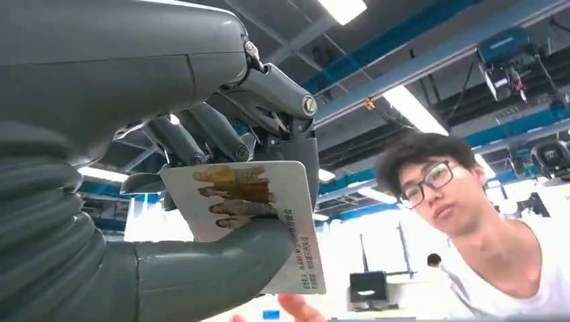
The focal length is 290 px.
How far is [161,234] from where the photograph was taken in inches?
174.82

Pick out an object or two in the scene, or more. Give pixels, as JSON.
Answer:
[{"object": "card", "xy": [251, 215]}]
